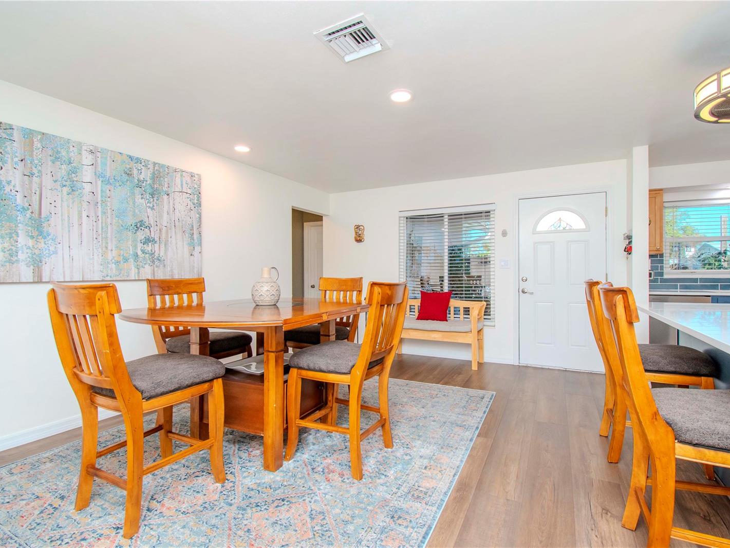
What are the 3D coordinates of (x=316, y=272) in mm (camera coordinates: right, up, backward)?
(-824, 28, -6327)

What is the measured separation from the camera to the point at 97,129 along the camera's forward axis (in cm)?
277

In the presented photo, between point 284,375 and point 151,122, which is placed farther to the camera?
point 151,122

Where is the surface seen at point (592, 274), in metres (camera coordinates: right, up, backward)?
(2.49, 0.00, -3.97)

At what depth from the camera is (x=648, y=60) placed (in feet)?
6.56

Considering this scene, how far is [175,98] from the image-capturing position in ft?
8.25

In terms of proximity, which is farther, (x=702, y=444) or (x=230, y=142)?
(x=230, y=142)

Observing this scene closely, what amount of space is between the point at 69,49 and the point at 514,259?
4202mm

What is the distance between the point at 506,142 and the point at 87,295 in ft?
10.7

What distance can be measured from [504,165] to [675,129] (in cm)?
150

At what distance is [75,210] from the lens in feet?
8.56

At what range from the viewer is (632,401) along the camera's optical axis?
1.33m

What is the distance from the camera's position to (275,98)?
2.51m

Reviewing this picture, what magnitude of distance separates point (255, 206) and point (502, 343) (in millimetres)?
3315

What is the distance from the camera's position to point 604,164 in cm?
387

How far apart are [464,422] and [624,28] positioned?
2444mm

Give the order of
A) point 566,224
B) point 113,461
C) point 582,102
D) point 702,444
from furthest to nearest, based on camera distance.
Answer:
point 566,224 → point 582,102 → point 113,461 → point 702,444

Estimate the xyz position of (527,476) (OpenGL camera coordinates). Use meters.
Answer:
(0.84, -1.05, -1.88)

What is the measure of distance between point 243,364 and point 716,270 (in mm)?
5207

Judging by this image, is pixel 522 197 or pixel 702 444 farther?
pixel 522 197

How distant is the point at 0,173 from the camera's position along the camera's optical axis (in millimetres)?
2283

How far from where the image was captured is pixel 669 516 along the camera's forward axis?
117cm

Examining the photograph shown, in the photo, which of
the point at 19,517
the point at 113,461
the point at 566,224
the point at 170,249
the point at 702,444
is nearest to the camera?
the point at 702,444
